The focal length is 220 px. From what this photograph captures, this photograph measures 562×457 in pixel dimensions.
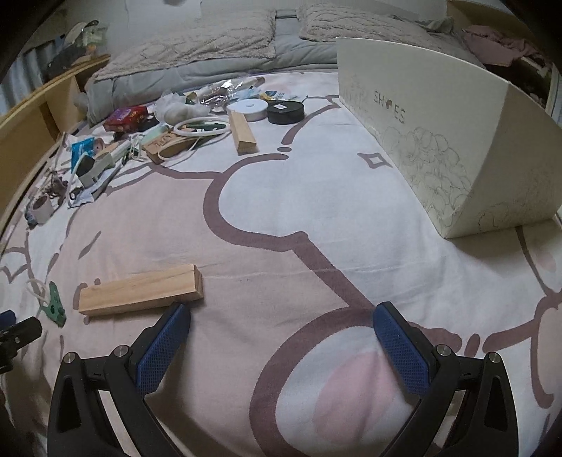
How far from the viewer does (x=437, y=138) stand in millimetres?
105

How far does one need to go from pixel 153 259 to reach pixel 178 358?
69mm

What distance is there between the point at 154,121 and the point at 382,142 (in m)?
0.39

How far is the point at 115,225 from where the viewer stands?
0.15 meters

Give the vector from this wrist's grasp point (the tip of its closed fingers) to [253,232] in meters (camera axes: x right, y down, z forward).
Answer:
(-0.020, -0.042, 0.005)

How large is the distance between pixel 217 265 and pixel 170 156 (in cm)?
17.3

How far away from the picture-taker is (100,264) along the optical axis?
0.417ft

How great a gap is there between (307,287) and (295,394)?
0.179 ft

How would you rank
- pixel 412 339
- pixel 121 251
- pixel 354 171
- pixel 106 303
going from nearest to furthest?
pixel 412 339 < pixel 106 303 < pixel 121 251 < pixel 354 171

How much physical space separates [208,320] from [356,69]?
0.30m

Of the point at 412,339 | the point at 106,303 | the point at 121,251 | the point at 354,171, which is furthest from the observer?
the point at 354,171

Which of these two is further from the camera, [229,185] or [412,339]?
[229,185]

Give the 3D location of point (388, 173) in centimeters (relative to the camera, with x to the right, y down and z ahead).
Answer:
(9.0, -5.8, 16.3)

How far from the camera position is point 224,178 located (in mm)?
173

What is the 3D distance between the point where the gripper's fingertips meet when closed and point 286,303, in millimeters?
25

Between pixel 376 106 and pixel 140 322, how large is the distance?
27.5 cm

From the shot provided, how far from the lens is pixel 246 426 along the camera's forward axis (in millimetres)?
70

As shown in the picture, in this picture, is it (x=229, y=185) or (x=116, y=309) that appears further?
(x=229, y=185)

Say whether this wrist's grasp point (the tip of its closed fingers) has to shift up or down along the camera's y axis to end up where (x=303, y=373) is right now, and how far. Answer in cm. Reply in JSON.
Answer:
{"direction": "down", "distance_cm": 2.3}

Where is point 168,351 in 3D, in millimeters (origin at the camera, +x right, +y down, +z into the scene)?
(-51, 49, 78)

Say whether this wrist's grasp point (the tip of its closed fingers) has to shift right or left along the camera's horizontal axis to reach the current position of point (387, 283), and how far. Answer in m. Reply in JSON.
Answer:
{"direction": "right", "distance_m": 0.056}

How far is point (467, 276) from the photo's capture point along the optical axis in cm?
10.0

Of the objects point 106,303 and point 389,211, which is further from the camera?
point 389,211

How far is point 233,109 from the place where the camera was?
0.25m

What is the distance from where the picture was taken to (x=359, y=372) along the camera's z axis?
8.1 cm

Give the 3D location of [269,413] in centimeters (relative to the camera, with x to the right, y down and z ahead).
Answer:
(-0.6, 7.6, 7.4)

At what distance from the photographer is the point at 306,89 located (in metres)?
0.31
